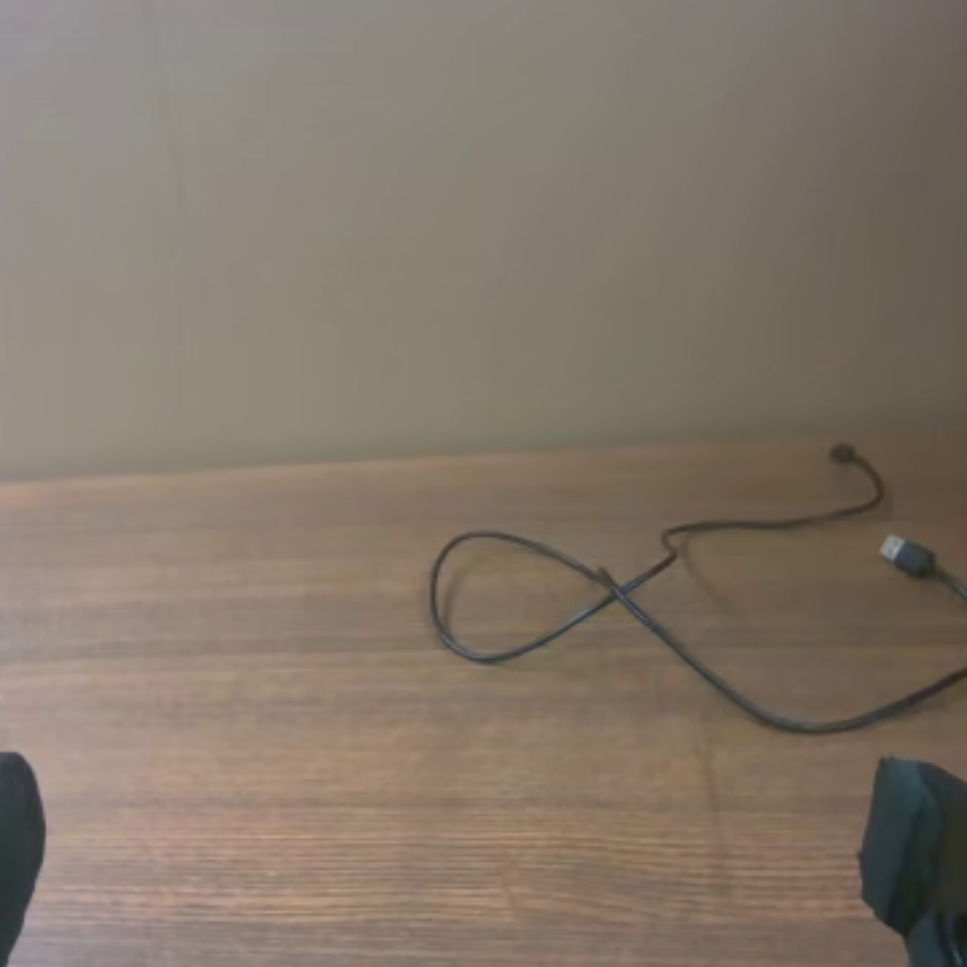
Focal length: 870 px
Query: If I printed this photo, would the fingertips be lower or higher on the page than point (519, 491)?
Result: lower
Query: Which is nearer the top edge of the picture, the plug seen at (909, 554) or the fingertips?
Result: the plug seen at (909, 554)
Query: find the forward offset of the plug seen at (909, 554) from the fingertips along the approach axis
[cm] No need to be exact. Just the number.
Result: 32
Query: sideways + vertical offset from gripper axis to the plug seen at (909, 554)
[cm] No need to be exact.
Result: 23 right, then 15 down
